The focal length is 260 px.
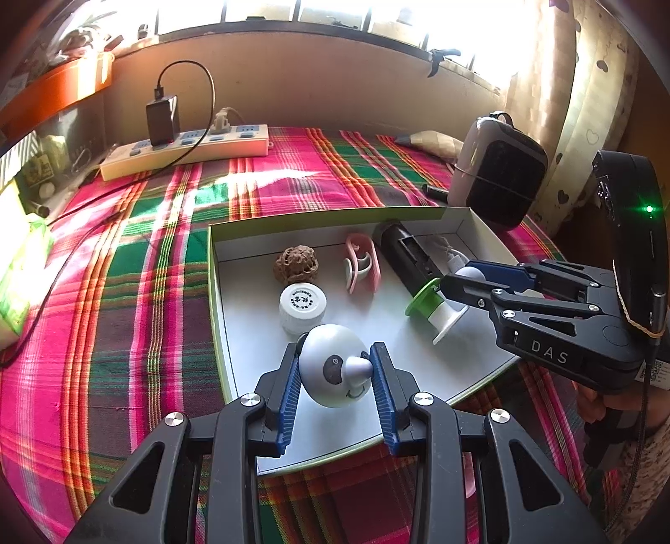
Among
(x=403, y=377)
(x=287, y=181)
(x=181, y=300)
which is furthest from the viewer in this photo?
(x=287, y=181)

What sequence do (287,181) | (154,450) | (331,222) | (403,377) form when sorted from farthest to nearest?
1. (287,181)
2. (331,222)
3. (403,377)
4. (154,450)

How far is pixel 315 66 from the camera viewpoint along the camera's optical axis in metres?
0.366

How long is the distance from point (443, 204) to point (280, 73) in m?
0.392

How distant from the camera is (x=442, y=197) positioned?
30.2 centimetres

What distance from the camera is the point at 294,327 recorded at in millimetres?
144

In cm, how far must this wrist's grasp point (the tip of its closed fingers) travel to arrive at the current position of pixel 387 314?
5.8

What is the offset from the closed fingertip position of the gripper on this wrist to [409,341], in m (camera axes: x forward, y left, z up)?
(0.032, -0.049, -0.003)

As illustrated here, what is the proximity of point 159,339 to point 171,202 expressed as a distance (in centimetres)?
15.6

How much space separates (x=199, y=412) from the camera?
0.368ft

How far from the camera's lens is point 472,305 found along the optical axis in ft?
0.483

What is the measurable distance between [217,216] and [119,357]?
145mm

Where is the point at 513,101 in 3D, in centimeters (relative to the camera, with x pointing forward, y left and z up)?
(34.6, -38.2, 39.3)

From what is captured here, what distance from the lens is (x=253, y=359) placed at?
0.448 ft

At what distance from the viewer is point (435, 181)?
349mm

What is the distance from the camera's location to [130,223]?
18.9 centimetres

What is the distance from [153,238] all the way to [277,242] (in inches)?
4.59

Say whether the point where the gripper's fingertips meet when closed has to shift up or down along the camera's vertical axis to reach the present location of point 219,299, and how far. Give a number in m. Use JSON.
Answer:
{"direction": "up", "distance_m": 0.026}

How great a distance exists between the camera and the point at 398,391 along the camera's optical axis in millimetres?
82

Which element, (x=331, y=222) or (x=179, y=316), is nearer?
(x=179, y=316)

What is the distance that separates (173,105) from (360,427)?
402 millimetres

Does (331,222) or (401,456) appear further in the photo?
(331,222)

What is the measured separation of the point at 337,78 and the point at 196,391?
0.549 m

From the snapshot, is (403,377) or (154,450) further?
(403,377)

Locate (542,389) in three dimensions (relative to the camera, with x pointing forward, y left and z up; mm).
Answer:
(152, -176, -89)

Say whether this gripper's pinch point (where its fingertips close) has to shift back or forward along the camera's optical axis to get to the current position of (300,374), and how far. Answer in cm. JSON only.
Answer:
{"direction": "back", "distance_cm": 2.4}

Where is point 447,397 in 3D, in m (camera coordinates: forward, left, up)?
(0.141, -0.071, -0.071)
